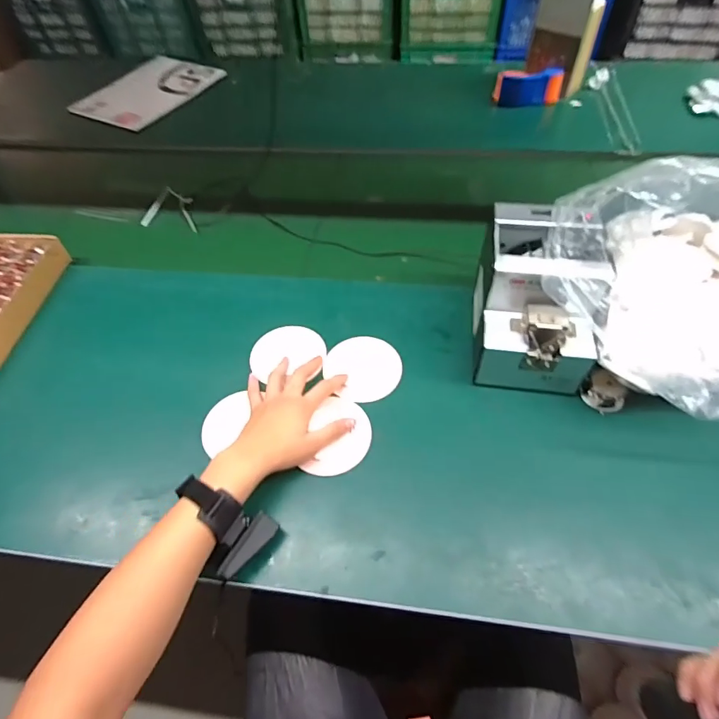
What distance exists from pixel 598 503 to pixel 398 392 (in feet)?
0.827

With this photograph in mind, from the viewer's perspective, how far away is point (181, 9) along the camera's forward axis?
6.645ft

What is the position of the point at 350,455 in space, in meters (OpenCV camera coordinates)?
(-0.010, 0.112, 0.505)

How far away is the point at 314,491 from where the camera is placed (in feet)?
1.600

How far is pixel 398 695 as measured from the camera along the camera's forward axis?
86.5 cm

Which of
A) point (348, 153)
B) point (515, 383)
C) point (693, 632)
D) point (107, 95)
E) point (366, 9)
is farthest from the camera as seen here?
point (366, 9)

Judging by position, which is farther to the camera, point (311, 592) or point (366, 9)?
point (366, 9)

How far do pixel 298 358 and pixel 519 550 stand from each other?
0.347 meters

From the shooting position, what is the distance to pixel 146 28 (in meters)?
2.126

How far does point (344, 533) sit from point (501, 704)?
29.6cm

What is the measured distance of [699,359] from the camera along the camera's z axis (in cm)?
48.2

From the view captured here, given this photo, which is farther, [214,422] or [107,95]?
[107,95]

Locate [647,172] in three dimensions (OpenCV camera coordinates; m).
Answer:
(0.277, -0.180, 0.424)

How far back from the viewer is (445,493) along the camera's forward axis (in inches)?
19.01

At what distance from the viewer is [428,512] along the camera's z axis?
474 millimetres

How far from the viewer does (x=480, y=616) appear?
41.0 centimetres

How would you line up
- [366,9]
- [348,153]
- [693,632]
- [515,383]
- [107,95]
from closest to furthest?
[693,632], [515,383], [348,153], [107,95], [366,9]

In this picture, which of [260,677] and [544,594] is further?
[260,677]

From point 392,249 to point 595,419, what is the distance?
1.313 feet

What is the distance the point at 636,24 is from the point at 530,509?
87.54 inches

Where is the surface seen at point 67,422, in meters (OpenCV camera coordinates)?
(-0.377, 0.081, 0.563)

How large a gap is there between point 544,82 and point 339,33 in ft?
5.227

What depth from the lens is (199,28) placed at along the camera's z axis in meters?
2.084
